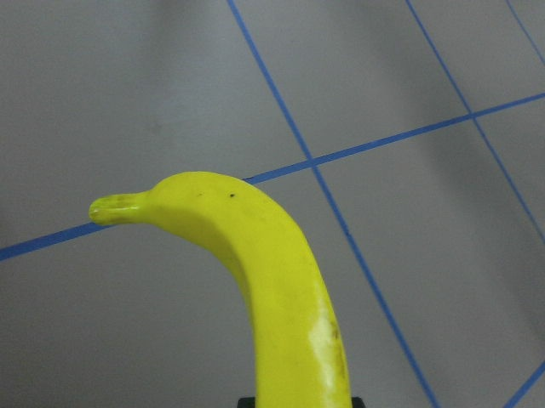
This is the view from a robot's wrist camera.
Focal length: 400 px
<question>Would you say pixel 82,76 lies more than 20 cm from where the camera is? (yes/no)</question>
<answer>yes</answer>
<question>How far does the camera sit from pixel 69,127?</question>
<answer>around 39.4 cm</answer>
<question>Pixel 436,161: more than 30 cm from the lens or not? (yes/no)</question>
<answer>yes</answer>
